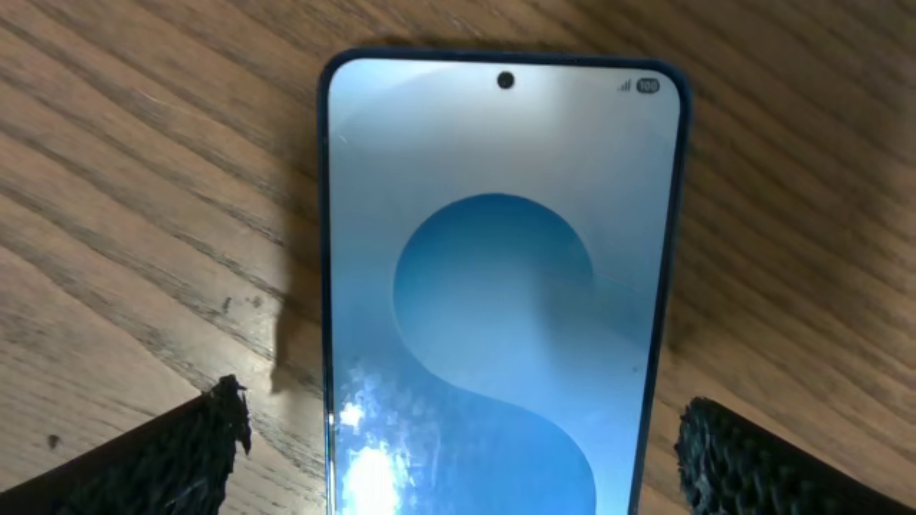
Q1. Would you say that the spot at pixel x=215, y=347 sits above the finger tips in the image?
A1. Yes.

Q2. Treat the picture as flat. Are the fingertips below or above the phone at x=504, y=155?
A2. Below.

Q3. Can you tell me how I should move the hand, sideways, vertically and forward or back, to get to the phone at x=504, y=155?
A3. Right: 10 millimeters, then up: 49 millimeters, then forward: 27 millimeters.

